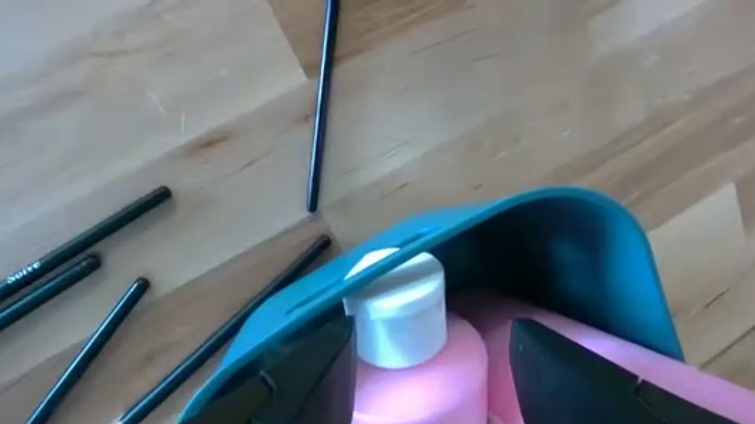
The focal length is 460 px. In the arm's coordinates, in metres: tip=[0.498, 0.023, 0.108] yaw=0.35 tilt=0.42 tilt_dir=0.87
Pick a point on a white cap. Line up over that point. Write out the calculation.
White cap: at (397, 307)
Where the gripper would land: (420, 333)
Error right in the image ~ -0.007 m
Error up in the image ~ 0.008 m
Image right, in the arm's axes = (cos(yaw), sin(yaw)) = (cos(0.35), sin(0.35)) = (0.939, 0.343)
Image up, in the arm's axes = (-sin(yaw), cos(yaw)) = (-0.343, 0.939)
Move = error right * image right + error up * image up = -0.007 * (0.939, 0.343) + 0.008 * (-0.343, 0.939) = (-0.009, 0.005) m
New position = tip + move = (0.498, 0.023) + (-0.009, 0.005) = (0.489, 0.028) m
Distance to move = sqrt((-0.009)**2 + 0.005**2) = 0.010 m
Already lined up (within 0.02 m)? 0.010 < 0.02, so yes
